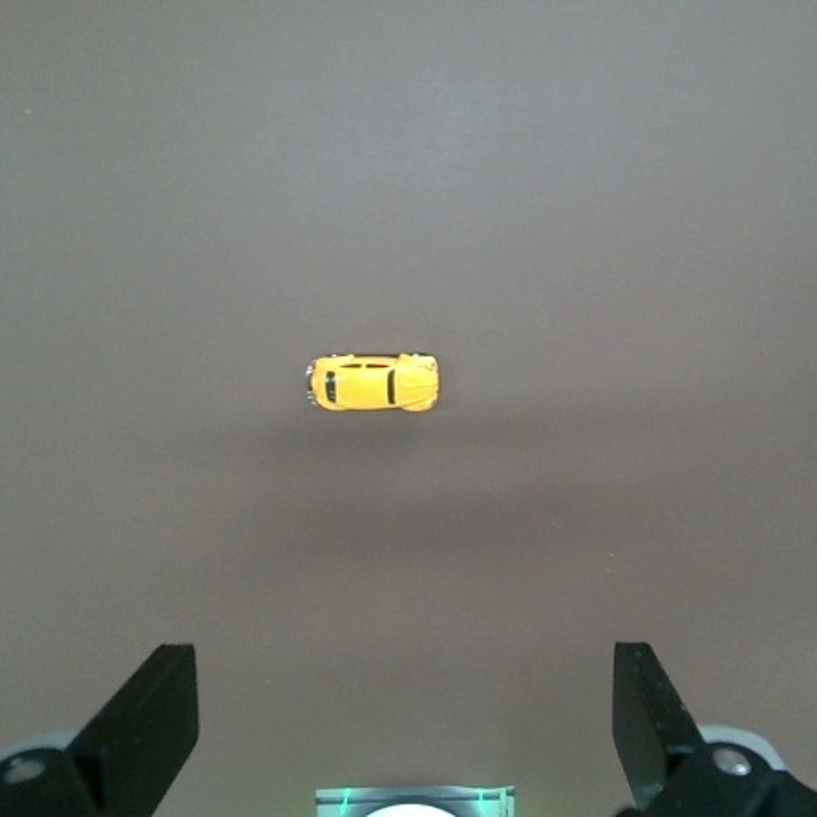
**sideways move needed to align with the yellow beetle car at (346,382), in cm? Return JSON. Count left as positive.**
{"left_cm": 7.6}

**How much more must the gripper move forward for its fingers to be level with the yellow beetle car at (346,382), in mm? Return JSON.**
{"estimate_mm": 418}

